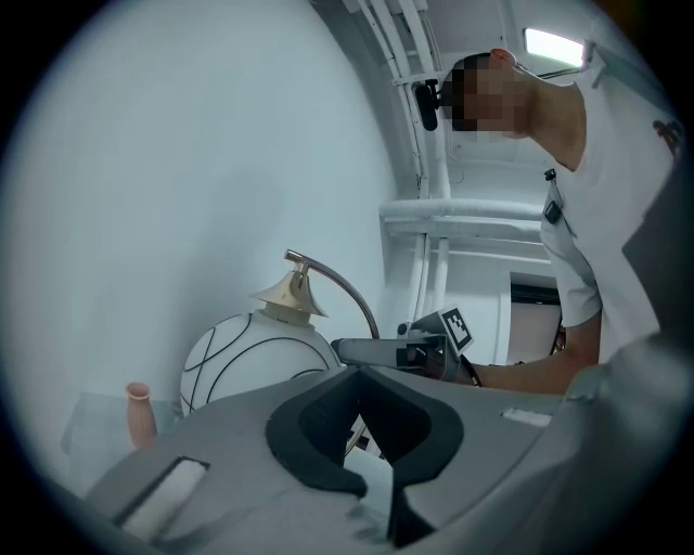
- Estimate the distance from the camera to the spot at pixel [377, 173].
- Approx. 117.5 cm
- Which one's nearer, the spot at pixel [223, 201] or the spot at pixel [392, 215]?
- The spot at pixel [223, 201]
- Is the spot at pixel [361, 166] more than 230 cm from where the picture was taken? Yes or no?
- No
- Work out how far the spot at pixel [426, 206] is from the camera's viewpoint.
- Approx. 108.7 cm
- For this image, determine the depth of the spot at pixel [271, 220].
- Approx. 47.7 cm
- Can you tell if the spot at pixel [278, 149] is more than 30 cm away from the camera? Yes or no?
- Yes
